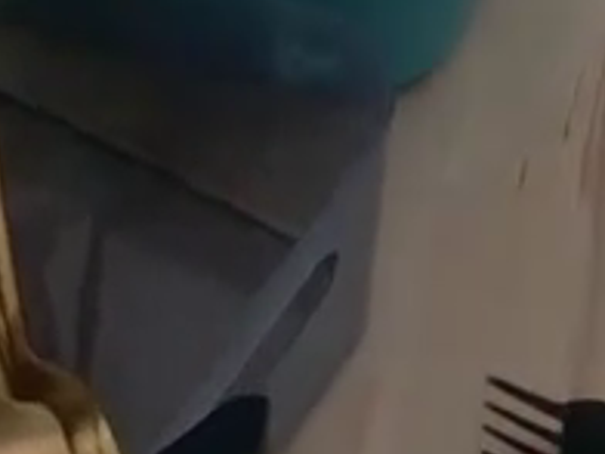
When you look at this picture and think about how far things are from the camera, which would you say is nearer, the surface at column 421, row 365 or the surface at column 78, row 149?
The surface at column 421, row 365.
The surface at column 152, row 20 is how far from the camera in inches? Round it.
Approx. 10 inches.
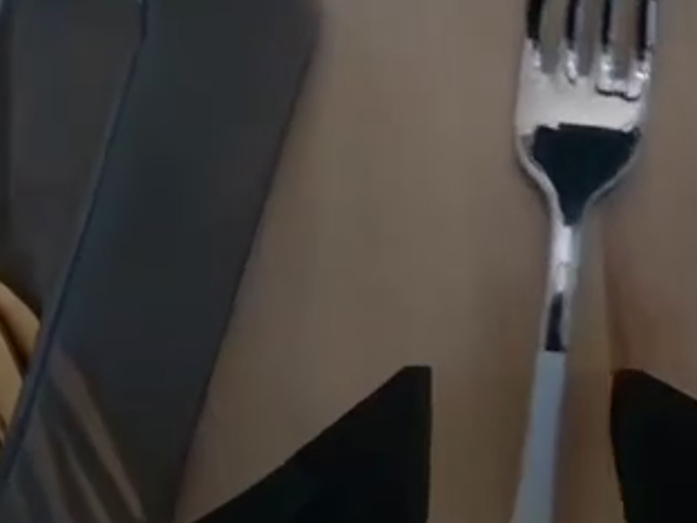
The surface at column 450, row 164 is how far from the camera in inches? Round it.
Approx. 4 inches.
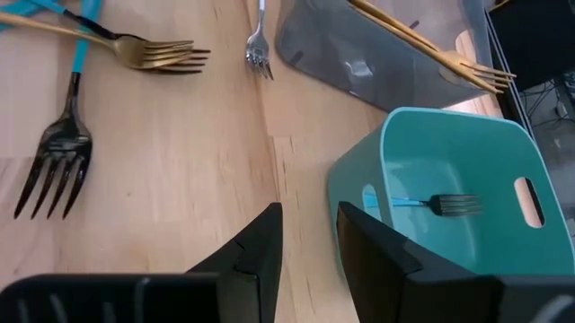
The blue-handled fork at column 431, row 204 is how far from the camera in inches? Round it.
Approx. 12 inches.
